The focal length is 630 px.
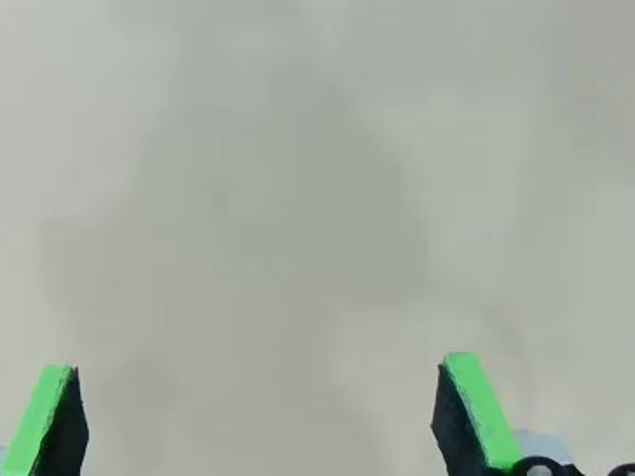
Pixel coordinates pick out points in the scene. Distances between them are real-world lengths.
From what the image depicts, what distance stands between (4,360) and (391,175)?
7.49 inches

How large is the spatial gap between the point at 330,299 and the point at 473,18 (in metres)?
0.137

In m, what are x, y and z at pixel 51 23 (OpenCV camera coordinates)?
(-0.124, -0.101, 0.268)

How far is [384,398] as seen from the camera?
0.834 feet

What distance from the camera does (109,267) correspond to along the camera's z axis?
0.260m

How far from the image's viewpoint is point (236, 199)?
10.26 inches

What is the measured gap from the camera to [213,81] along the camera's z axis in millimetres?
264

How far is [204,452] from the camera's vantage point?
0.836ft

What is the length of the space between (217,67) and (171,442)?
16.2 cm

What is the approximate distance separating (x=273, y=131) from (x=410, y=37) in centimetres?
7.3

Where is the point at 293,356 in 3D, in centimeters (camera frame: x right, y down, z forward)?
(-0.9, 4.9, 25.6)

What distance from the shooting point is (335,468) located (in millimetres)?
253

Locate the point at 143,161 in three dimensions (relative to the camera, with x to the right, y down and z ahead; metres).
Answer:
(-0.074, -0.033, 0.263)

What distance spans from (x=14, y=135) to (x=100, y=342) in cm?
10.3

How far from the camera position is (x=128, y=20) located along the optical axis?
267 mm

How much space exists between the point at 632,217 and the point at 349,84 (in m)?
0.137

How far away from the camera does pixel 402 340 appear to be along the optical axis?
0.838ft

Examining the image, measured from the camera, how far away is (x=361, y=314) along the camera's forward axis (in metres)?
0.256
